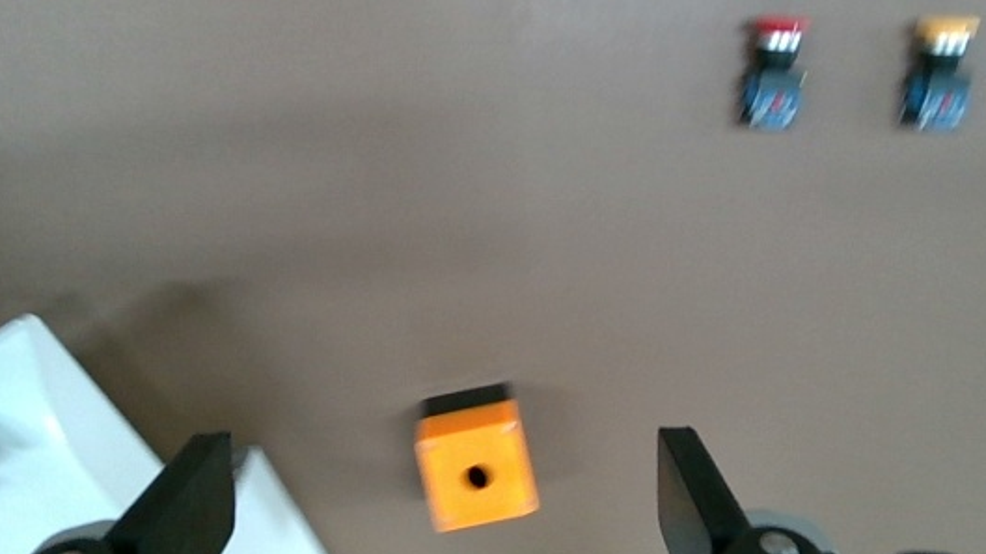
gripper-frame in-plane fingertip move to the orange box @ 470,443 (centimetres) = 0.2 left, 17.2 down
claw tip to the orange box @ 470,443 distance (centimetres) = 38.2
